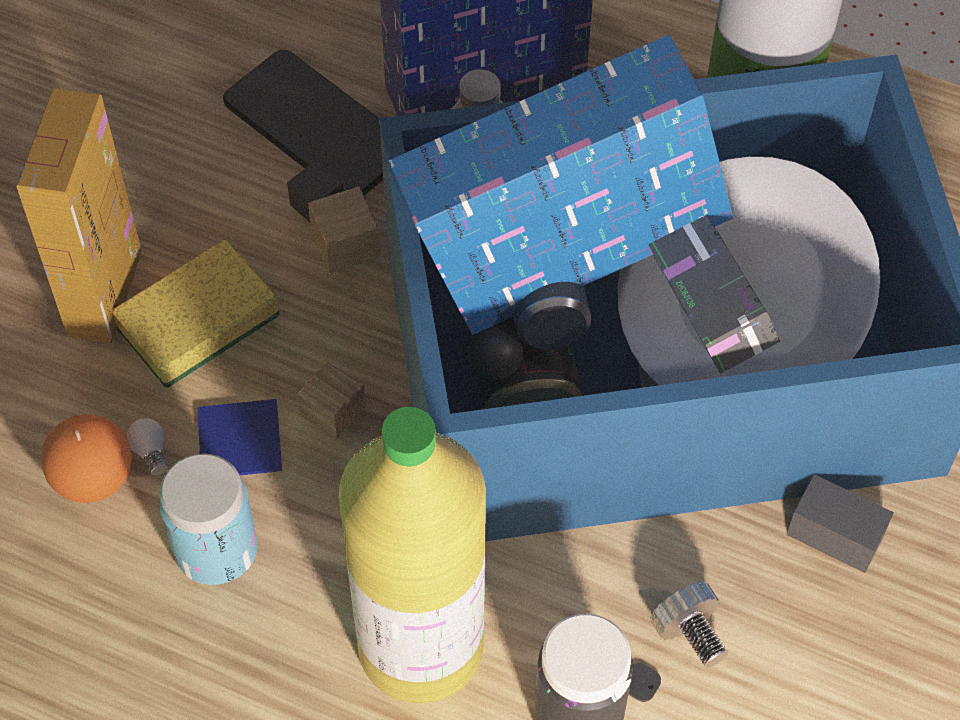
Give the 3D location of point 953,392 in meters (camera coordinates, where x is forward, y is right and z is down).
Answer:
(1.319, 0.321, 0.022)

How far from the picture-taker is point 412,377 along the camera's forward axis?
1410 millimetres

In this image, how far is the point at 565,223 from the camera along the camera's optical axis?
4.254 ft

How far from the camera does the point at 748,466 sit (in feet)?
4.485

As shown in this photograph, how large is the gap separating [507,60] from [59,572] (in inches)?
20.79

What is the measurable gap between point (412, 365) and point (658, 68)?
28.5 cm

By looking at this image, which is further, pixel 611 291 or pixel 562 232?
pixel 611 291

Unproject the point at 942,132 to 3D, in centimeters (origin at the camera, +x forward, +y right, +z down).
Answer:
(159.5, 37.9, -18.6)

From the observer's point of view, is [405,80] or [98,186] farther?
[405,80]

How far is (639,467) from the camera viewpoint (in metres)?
1.341

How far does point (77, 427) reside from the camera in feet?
4.543

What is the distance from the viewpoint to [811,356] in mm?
1372

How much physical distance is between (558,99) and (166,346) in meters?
0.380

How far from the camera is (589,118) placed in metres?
1.246

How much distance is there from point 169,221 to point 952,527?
0.647 m

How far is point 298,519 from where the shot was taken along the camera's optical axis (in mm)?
1412

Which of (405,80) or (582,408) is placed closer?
(582,408)
